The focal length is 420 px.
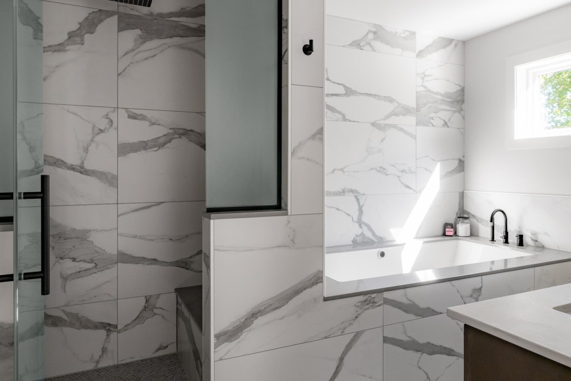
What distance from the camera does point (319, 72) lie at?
1949 mm

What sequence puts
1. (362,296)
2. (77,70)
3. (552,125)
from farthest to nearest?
(552,125) → (77,70) → (362,296)

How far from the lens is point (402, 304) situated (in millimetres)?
2107

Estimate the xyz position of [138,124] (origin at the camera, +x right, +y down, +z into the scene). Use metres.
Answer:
(-0.87, -0.39, 2.51)

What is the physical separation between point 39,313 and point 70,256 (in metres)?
0.84

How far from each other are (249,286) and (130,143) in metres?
1.24

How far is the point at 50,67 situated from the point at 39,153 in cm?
92

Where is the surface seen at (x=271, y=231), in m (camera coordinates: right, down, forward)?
(-0.06, 0.18, 1.85)

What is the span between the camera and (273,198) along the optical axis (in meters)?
1.94

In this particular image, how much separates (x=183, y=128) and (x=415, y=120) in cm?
200

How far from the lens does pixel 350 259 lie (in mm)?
3114

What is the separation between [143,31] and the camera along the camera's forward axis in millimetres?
2508

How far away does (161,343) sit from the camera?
2.59 meters

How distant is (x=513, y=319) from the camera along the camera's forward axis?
107 cm

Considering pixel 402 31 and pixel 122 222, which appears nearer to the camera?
pixel 122 222

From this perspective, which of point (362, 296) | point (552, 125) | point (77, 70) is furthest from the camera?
point (552, 125)

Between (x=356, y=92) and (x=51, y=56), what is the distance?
82.0 inches

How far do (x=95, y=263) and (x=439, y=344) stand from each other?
1.98 meters

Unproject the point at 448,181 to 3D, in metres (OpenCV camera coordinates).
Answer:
(1.49, -0.08, 3.74)

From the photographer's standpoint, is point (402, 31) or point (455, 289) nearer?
point (455, 289)

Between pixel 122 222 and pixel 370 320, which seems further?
pixel 122 222

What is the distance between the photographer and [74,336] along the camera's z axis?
2.38 metres

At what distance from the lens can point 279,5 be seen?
1.95 m
